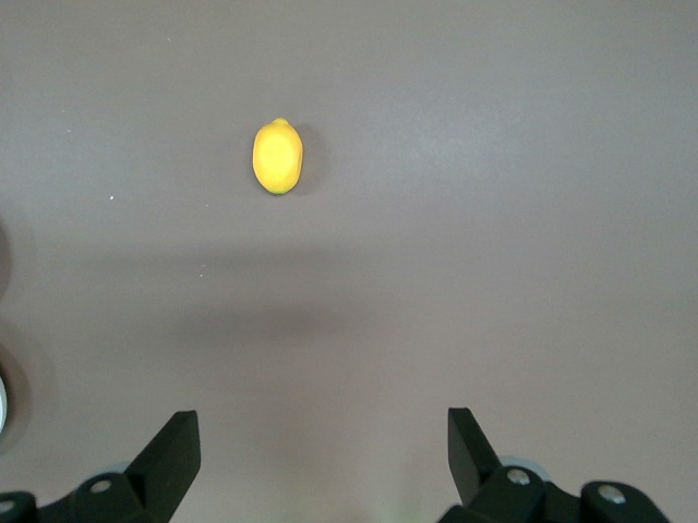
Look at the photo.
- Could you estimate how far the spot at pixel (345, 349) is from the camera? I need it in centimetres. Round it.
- 59 centimeters
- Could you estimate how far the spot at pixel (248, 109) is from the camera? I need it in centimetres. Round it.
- 54 centimeters
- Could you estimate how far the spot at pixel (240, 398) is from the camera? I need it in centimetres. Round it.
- 61 centimeters
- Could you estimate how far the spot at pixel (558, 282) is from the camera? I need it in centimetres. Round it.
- 57 centimeters
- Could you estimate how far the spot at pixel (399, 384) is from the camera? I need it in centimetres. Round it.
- 60 centimeters
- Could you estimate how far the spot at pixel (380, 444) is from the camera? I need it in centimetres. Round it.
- 62 centimeters
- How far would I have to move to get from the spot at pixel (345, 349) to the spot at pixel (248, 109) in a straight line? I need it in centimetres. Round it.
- 35 centimeters
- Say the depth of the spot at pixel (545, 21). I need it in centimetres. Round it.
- 51 centimeters
